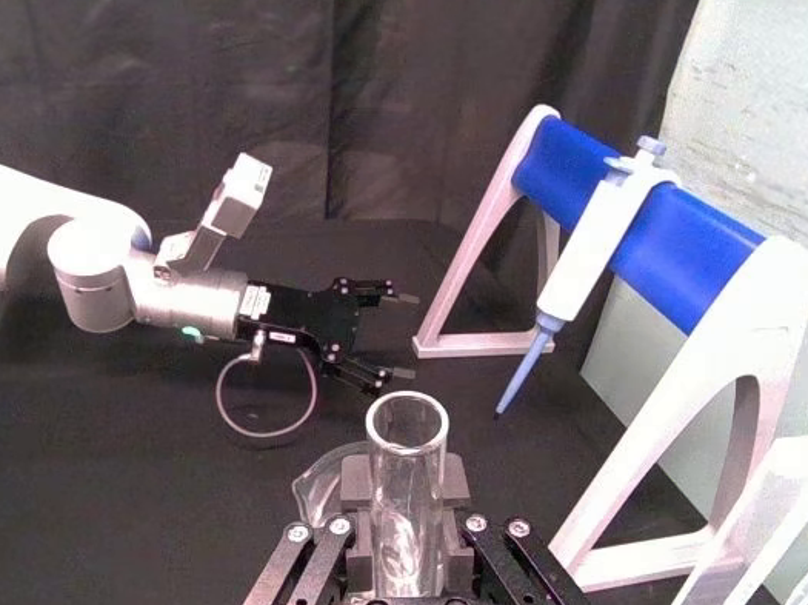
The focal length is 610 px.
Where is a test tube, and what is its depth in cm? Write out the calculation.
Location: (407, 421)
Edges: (371, 494), (442, 494)
Apparent span = 442 − 371 = 71 px
Actual span ≈ 1.8 cm
Distance from the camera = focal length × actual span / apparent span = 610 × 1.8 / 71 = 15.5 cm
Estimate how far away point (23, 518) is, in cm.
43.6
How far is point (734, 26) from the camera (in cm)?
78.3
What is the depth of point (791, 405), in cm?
74.1
